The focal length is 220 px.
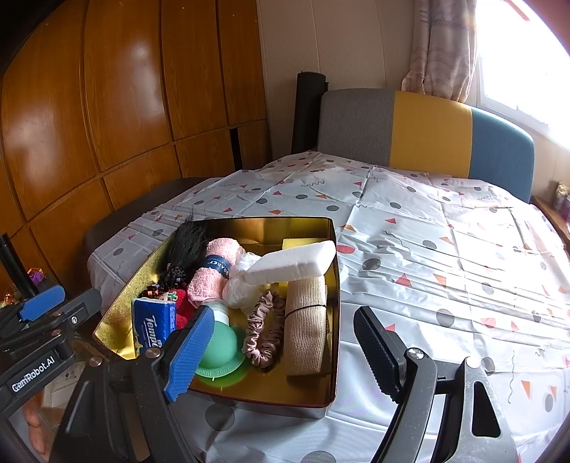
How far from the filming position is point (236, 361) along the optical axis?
0.195m

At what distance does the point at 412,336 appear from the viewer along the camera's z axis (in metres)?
0.211

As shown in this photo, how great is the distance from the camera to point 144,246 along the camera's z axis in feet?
1.398

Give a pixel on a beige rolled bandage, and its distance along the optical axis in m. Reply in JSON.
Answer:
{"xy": [307, 328], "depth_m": 0.191}

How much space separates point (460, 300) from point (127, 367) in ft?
1.220

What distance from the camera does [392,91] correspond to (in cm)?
72.1

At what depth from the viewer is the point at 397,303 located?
25.3cm

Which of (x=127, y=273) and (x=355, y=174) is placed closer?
(x=127, y=273)

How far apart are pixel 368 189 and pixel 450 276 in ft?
1.102

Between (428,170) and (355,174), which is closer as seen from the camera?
(355,174)

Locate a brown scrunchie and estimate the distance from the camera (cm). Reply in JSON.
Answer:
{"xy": [264, 328], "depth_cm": 22.4}

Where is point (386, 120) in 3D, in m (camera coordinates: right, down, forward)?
(0.458, -0.571, 0.776)

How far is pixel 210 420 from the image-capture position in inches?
6.09

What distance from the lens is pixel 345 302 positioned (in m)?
0.270

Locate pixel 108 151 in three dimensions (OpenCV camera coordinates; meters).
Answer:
(-0.698, -0.387, 0.599)

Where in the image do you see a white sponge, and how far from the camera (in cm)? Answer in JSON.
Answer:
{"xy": [293, 263], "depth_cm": 21.4}

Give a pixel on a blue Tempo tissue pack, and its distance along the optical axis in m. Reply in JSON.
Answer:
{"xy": [154, 328], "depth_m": 0.190}

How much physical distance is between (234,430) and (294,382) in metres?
0.078

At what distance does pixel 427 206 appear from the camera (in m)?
0.490

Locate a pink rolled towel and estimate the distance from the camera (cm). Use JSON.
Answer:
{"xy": [210, 272], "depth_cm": 27.4}

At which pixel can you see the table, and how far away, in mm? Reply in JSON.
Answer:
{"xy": [445, 267], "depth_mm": 296}

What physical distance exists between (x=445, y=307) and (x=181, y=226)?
1.468 ft

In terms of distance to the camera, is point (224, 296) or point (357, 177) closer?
point (224, 296)
